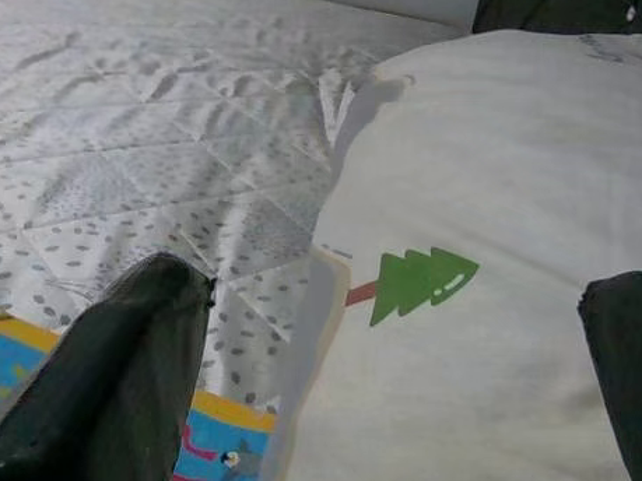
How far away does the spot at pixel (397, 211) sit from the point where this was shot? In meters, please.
About 0.271 m.
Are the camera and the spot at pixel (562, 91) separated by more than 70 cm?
Nope.
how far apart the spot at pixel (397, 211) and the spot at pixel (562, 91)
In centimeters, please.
About 13.1 cm.
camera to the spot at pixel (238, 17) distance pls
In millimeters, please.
About 1048 mm.
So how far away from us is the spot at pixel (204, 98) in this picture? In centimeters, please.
About 69.2 cm.
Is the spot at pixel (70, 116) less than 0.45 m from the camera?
Nope.
